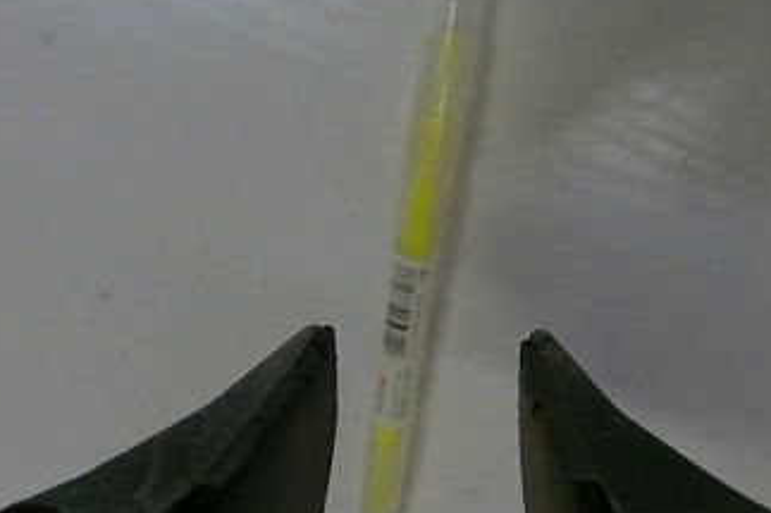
The yellow pen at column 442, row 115 sits 16.6cm from the camera.
